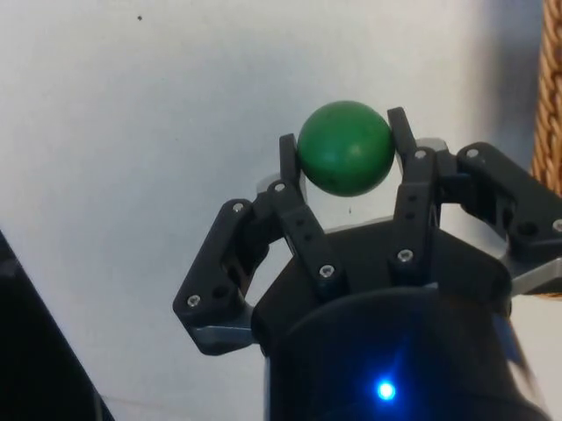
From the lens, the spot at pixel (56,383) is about 60.2 cm away.
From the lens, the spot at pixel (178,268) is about 47.5 cm away.
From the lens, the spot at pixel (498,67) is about 34.1 cm away.
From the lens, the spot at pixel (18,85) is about 37.0 cm away.
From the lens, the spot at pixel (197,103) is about 37.0 cm away.
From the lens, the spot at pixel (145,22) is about 33.7 cm away.
